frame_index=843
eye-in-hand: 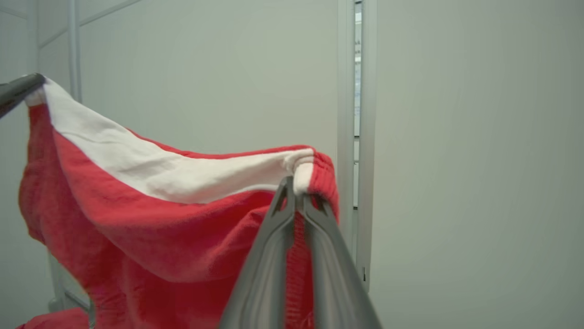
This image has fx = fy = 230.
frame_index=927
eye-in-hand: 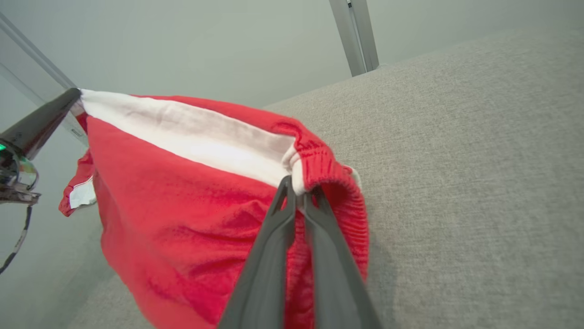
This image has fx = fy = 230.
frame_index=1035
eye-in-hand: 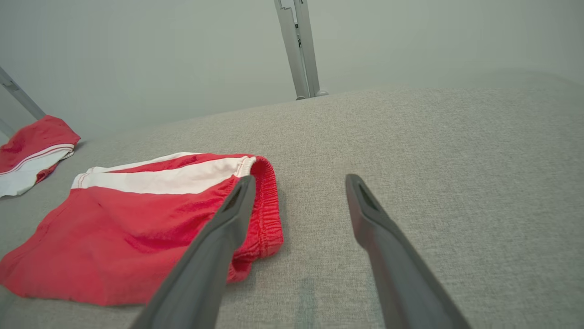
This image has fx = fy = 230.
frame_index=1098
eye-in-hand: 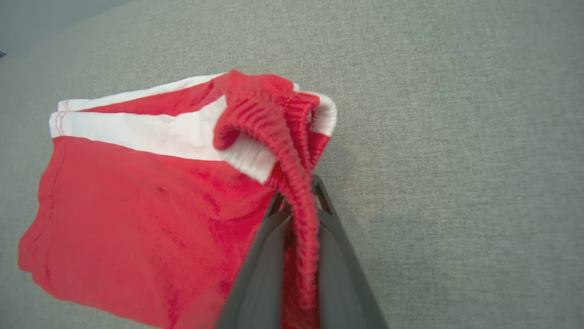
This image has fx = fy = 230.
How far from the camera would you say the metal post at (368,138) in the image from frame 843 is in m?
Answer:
0.430 m.
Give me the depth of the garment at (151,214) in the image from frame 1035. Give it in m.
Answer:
0.213 m.
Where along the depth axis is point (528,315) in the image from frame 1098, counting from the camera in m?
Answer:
0.113 m.
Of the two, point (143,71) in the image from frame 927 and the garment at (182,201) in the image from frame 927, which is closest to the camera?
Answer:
The garment at (182,201) in the image from frame 927.
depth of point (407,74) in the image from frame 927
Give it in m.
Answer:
0.255 m.
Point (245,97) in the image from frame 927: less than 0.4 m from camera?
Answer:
Nope.
